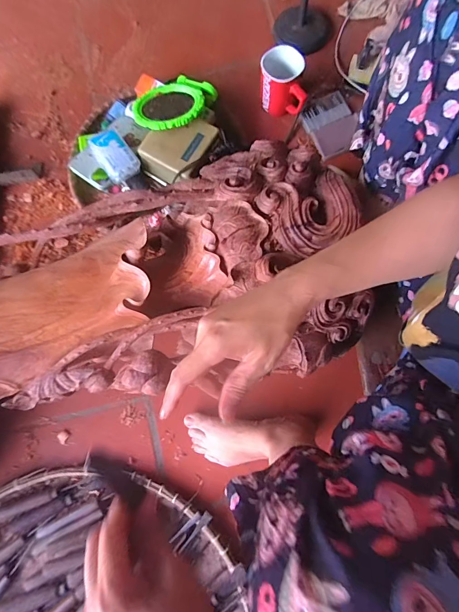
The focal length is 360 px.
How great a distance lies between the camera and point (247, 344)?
29.0 centimetres

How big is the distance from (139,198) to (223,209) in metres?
0.11

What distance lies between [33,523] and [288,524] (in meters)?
0.53

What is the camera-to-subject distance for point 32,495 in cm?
58.1

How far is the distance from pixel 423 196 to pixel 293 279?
0.493 ft

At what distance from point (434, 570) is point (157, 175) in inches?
26.24

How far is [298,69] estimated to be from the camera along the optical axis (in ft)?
2.15

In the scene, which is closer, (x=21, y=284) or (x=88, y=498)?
(x=21, y=284)

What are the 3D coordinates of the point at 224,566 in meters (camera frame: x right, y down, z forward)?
(-0.007, 0.408, 0.564)

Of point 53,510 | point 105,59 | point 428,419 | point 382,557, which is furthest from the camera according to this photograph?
point 105,59

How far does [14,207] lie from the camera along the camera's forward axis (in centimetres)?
69.8

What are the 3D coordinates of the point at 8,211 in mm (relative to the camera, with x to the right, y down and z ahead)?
(-424, -182, 693)

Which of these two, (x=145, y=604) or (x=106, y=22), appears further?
(x=106, y=22)

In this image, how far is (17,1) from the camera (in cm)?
79.1

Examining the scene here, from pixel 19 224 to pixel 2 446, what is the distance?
40.1cm

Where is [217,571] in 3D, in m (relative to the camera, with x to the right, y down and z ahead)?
(-0.019, 0.410, 0.558)

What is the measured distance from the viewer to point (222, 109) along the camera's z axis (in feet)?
2.52

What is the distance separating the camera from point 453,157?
0.37 m

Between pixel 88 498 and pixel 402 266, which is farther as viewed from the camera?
pixel 88 498

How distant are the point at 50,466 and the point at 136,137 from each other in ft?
1.99

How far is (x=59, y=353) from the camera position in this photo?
0.41 m

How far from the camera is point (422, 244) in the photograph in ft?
1.03

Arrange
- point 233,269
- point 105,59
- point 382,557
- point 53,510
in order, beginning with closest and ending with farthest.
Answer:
point 382,557 → point 233,269 → point 53,510 → point 105,59
